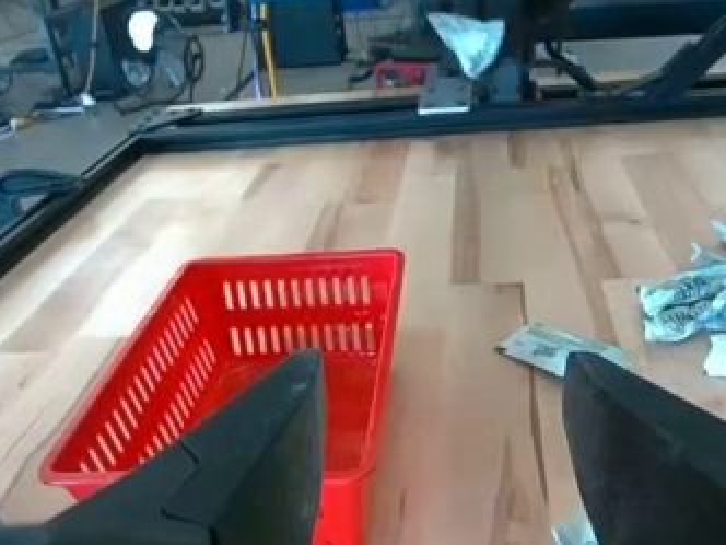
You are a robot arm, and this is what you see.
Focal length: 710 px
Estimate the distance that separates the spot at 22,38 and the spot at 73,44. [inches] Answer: 23.1 in
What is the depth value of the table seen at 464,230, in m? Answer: 0.480 m
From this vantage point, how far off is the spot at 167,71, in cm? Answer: 375.5 cm
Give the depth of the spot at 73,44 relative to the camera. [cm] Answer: 371.8 cm
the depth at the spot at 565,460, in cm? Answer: 28.8 cm
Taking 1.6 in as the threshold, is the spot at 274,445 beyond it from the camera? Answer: yes
